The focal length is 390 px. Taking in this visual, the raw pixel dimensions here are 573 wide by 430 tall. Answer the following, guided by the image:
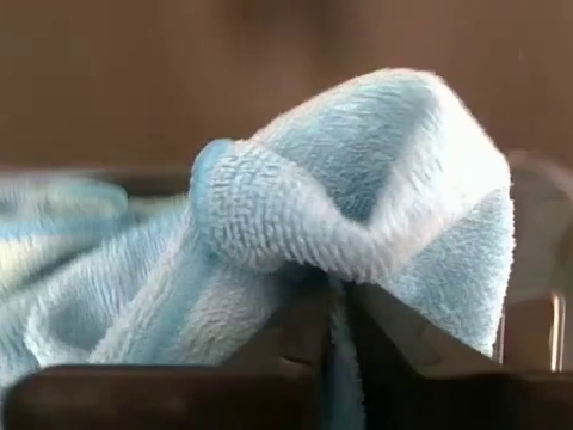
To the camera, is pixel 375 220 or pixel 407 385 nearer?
pixel 407 385

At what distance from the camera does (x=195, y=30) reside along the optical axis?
0.197m

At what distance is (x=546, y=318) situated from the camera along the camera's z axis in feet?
0.761

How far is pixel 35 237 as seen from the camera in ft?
0.523

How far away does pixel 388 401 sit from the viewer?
0.070 metres

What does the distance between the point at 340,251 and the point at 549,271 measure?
21.0 cm

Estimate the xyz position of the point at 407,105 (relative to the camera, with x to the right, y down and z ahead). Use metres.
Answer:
(0.031, -0.028, 0.096)

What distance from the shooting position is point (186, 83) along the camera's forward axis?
199 millimetres

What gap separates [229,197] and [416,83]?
0.055m

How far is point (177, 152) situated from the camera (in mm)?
202

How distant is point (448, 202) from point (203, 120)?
0.145 m

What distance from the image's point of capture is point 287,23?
0.659 ft

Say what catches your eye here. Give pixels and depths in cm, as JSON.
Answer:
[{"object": "teal towel", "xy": [396, 167], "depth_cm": 9.4}]

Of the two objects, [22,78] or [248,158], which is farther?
[22,78]

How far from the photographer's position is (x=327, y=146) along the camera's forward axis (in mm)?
100

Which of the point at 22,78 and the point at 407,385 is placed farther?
the point at 22,78

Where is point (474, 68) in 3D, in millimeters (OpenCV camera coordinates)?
(106, -82, 212)

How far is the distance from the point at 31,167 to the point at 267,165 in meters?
0.162
